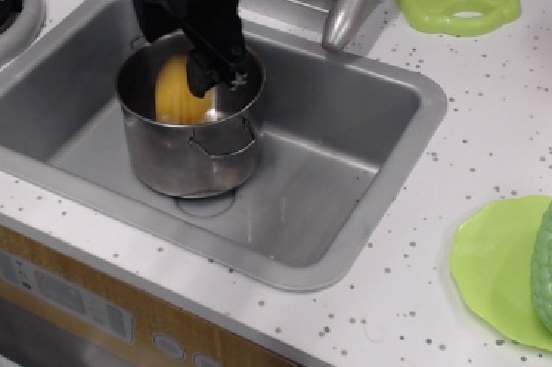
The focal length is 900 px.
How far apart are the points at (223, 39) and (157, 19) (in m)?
0.077
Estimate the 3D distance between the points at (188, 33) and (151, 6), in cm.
3.4
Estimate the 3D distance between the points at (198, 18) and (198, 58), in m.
0.021
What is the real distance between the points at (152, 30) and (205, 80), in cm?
6.7
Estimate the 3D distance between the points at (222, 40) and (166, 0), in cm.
3.9
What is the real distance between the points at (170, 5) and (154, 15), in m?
0.050
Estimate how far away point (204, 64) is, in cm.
48.2
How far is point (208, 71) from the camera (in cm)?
48.7
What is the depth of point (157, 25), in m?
0.538
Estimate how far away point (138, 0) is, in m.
0.510
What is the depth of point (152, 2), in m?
0.514
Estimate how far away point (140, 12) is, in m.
0.518
